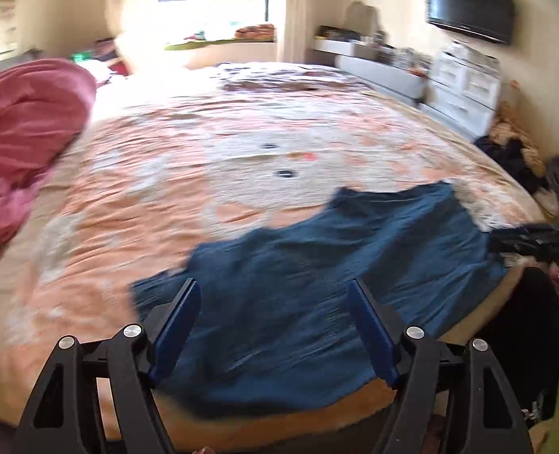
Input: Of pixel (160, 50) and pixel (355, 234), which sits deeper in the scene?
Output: Pixel (160, 50)
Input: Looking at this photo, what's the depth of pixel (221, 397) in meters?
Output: 0.146 m
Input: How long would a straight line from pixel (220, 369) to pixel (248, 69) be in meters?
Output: 1.498 m
